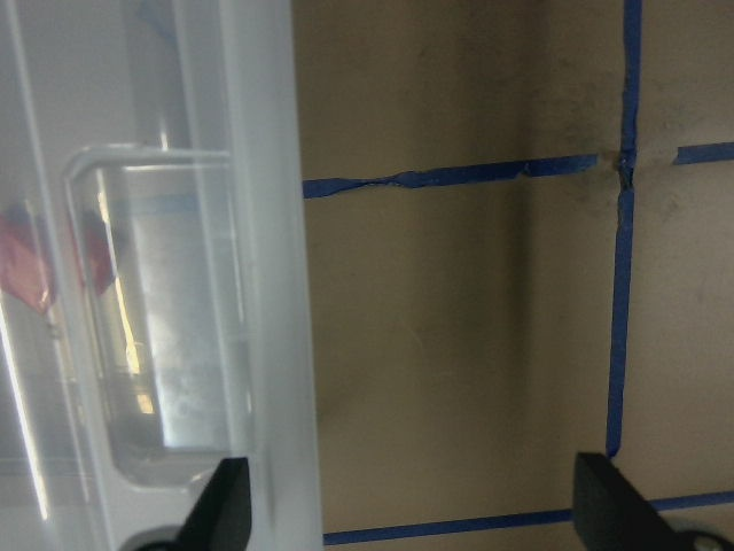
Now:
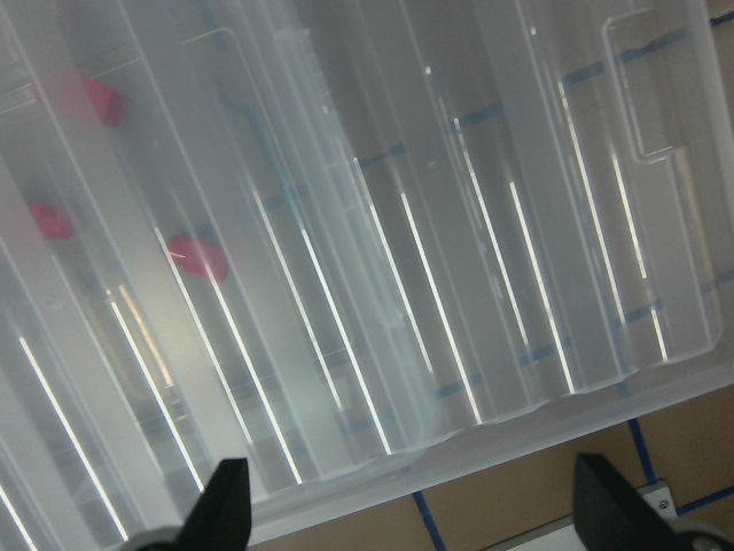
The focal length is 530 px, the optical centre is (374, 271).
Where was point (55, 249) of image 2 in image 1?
out of view
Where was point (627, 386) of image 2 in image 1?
out of view
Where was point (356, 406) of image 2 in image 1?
out of view
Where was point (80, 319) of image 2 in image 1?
out of view
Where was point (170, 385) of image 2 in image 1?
out of view
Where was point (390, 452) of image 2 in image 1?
out of view
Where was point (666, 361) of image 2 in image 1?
out of view
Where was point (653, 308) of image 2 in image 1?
out of view
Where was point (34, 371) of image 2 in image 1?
out of view
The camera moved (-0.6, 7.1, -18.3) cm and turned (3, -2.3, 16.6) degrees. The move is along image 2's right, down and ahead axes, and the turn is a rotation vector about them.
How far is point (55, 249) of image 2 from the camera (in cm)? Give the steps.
Same point in image 1: out of view, so can't triangulate
Depth by eye ≈ 33.3 cm
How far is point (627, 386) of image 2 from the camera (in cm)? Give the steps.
Same point in image 1: out of view, so can't triangulate
Depth by eye ≈ 35.5 cm
